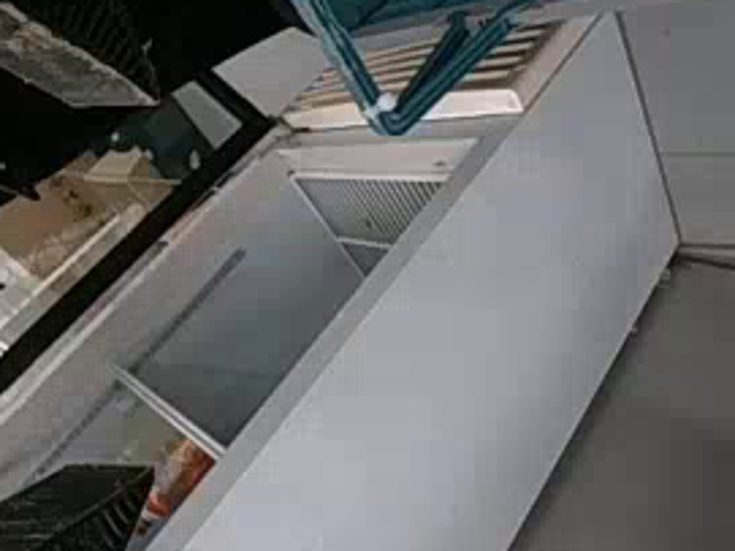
Pixel column 329, row 259 is at a depth of 1.189 m.
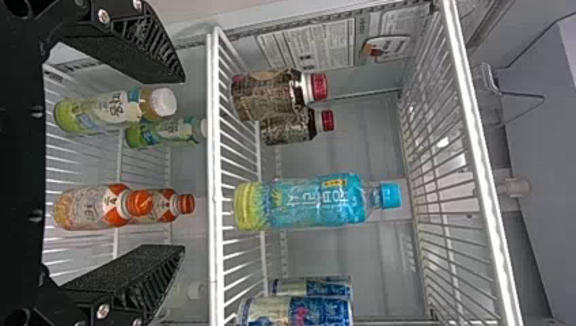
Pixel column 166, row 211 is at a depth of 0.538 m.
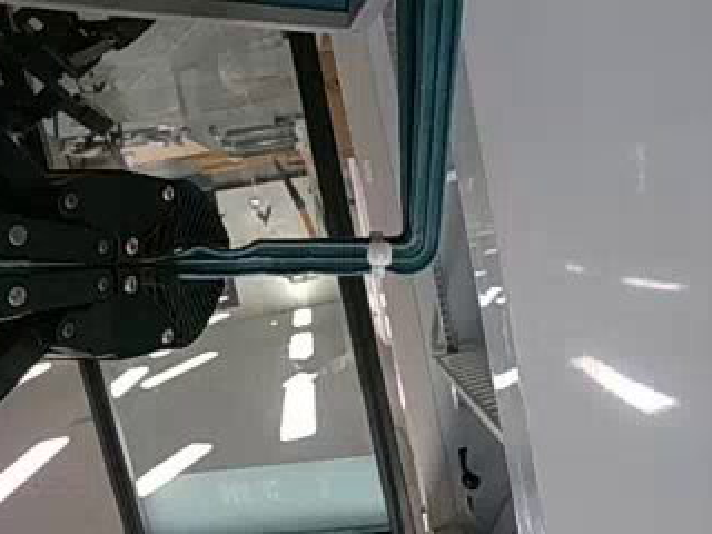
Pixel column 686, row 219 is at a depth of 0.236 m.
